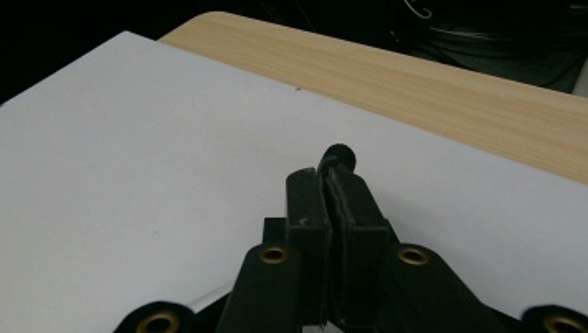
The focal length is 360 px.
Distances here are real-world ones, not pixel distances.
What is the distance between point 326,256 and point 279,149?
13.1cm

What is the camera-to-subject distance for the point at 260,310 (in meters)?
0.056

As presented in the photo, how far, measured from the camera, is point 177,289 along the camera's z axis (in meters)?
0.153

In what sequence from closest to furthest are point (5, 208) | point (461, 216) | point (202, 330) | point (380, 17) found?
point (202, 330)
point (461, 216)
point (5, 208)
point (380, 17)

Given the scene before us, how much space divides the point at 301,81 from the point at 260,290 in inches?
9.49

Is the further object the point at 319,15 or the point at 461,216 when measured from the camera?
the point at 319,15

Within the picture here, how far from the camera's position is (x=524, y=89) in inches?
9.66

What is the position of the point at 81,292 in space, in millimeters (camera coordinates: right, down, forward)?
(-97, 58, 159)

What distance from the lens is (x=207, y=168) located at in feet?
0.662

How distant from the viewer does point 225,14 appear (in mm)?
382

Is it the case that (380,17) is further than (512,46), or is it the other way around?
(512,46)

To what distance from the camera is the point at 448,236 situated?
0.512ft

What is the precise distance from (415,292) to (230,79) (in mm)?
226

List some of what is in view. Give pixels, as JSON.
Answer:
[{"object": "black waistband", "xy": [341, 157]}]

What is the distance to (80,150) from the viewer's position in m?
0.228

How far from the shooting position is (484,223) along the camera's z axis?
0.158m

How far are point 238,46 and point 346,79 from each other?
0.116 metres

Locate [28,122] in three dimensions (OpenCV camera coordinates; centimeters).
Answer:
(-19.5, -3.2, 25.8)
